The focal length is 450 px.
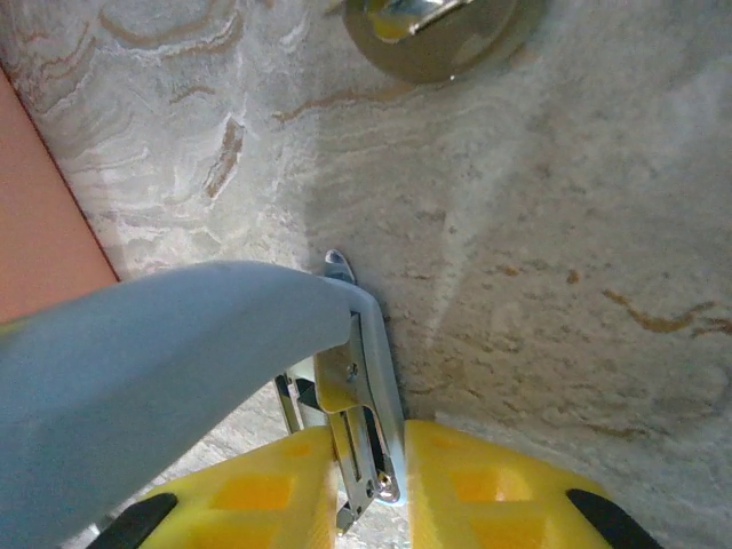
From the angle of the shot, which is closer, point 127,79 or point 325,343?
point 325,343

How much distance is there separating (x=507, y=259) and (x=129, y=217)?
0.12 metres

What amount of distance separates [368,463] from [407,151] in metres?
0.07

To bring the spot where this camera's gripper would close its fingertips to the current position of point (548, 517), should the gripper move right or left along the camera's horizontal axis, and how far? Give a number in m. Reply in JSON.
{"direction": "right", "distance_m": 0.023}

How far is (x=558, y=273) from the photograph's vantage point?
0.06 m

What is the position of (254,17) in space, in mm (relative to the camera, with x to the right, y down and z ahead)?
(-20, -46, 79)

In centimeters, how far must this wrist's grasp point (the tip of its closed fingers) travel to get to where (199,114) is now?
8.1

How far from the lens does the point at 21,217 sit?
5.82 inches

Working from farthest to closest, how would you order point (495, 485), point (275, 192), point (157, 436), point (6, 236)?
1. point (6, 236)
2. point (275, 192)
3. point (495, 485)
4. point (157, 436)

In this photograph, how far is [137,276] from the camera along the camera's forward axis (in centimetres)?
15.7

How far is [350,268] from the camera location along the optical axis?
90 mm

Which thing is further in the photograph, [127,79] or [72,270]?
[72,270]

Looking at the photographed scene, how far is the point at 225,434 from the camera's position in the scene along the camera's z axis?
0.17 meters

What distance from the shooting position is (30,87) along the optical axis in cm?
14.9

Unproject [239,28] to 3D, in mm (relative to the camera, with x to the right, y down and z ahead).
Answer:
(-24, -46, 82)

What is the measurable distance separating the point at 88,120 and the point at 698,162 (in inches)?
5.95

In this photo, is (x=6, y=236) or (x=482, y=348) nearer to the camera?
(x=482, y=348)

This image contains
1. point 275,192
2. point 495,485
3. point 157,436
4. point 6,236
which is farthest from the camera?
point 6,236

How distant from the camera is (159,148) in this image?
0.12 metres

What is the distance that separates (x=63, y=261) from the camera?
15.5cm

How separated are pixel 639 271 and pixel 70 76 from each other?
0.501ft

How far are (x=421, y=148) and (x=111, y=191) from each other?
0.384 ft

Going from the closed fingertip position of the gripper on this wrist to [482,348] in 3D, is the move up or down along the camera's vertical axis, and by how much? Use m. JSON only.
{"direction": "up", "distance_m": 0.023}

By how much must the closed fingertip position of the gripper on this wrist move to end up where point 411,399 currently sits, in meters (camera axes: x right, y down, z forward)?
(0.008, -0.009, 0.001)

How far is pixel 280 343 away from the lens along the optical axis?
63 millimetres

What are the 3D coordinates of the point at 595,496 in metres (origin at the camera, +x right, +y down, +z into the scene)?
(0.032, 0.031, 0.061)

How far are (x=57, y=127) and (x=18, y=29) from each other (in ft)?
0.10
